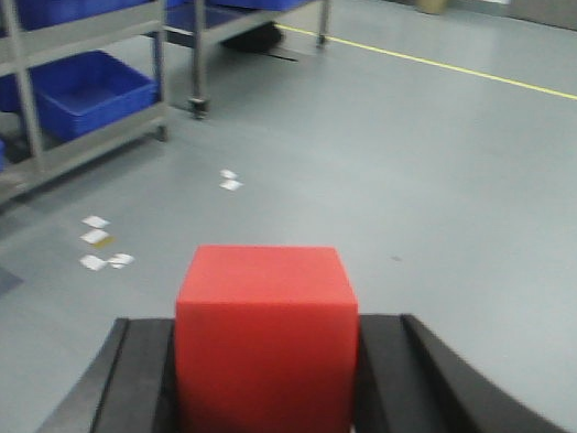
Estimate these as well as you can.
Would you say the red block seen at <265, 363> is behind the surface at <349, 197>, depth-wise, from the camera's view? No
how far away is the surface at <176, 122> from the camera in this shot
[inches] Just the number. 95.7
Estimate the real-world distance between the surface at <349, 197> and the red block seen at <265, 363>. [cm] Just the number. 194.1
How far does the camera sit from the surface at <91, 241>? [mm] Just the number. 1681
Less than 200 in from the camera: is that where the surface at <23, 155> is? Yes
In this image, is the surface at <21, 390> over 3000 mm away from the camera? No
